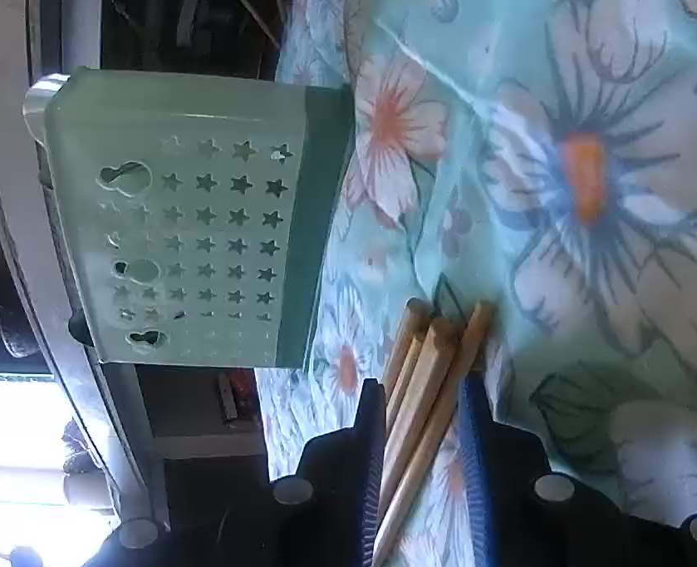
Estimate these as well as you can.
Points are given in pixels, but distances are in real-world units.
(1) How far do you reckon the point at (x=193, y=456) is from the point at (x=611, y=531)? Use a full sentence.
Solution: The estimated distance from the point at (x=611, y=531) to the point at (x=193, y=456) is 114.4 centimeters.
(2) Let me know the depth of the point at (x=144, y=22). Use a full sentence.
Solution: The point at (x=144, y=22) has a depth from the camera of 74.5 centimeters.
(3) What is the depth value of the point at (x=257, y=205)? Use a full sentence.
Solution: Judging by eye, the point at (x=257, y=205) is 23.8 centimeters from the camera.
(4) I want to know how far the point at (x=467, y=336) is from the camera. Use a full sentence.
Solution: In this image, the depth of the point at (x=467, y=336) is roughly 12.7 centimeters.
